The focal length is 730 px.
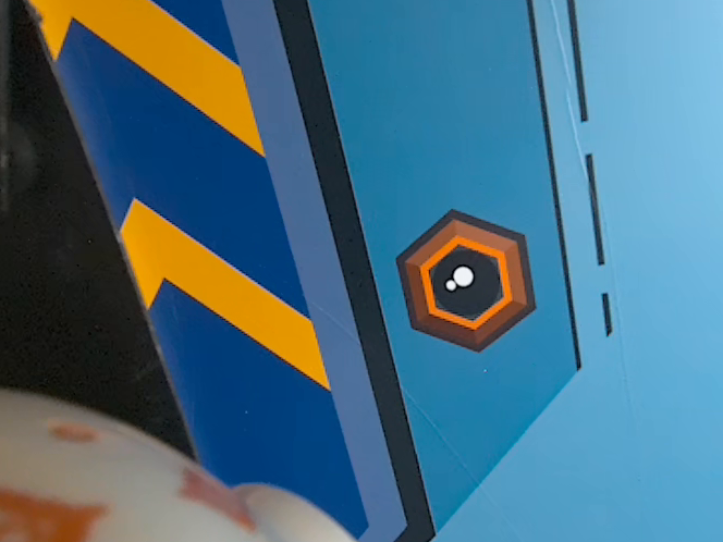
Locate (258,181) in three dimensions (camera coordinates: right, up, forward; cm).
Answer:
(-3.3, 2.7, 24.5)

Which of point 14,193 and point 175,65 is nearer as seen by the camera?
point 14,193

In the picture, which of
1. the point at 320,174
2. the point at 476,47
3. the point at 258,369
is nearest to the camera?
the point at 476,47

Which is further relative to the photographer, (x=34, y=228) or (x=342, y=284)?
(x=342, y=284)

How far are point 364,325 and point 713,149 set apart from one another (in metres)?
0.12

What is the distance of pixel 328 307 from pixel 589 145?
101 millimetres

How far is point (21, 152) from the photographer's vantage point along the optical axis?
11.7cm

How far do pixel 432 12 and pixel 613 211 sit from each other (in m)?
0.08

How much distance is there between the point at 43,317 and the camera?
0.13 m

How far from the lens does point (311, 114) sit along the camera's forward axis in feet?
0.77

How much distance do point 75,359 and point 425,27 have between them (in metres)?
0.14

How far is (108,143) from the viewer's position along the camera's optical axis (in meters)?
0.25

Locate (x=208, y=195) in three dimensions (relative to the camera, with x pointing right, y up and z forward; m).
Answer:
(-0.050, 0.023, 0.251)

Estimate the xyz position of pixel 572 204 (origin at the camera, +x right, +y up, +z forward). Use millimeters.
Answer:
(67, 20, 230)

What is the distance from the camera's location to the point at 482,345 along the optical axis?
253 mm

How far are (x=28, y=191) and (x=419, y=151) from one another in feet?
0.45

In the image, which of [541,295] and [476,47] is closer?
[476,47]

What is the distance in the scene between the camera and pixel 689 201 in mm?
224

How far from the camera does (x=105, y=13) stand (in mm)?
234

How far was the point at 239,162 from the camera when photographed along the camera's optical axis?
245 mm

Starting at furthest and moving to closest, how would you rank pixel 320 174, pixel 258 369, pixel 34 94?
1. pixel 258 369
2. pixel 320 174
3. pixel 34 94

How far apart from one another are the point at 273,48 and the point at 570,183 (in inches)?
3.91

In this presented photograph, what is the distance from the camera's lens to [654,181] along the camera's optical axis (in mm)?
223
